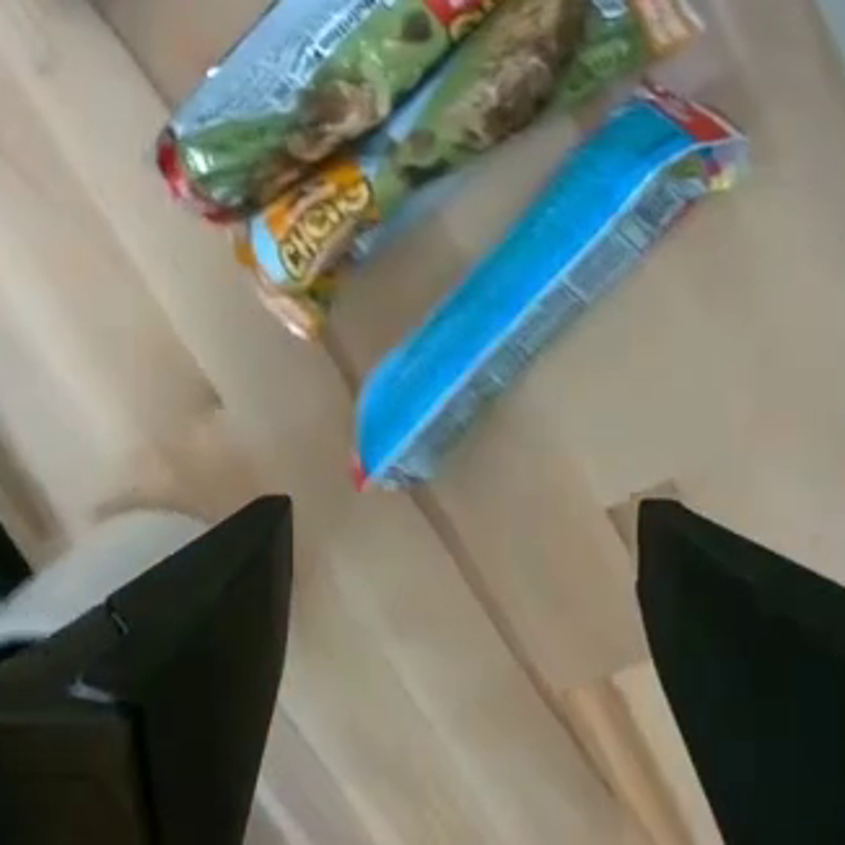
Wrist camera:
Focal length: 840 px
Query: gripper to the green-wrapped bar at <421, 60> move?? left right up down fwd back
Result: 0.2 centimetres left, 6.0 centimetres up, 12.5 centimetres forward
